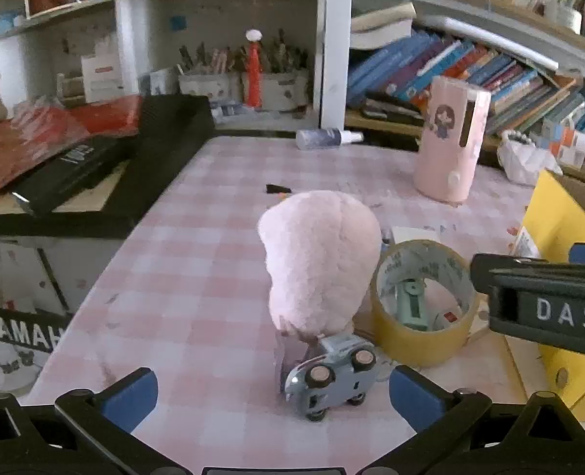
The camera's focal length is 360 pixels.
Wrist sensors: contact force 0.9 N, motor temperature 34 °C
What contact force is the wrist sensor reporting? 0.9 N
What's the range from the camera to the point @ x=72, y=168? 405 mm
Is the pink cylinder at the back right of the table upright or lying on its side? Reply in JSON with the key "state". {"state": "upright"}
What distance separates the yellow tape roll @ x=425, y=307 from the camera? 278 mm
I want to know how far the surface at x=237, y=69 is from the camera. 742 mm
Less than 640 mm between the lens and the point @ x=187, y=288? yes
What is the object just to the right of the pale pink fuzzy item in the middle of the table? It is a yellowish roll of tape.
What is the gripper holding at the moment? The gripper isn't holding anything; its fingers are open and empty.
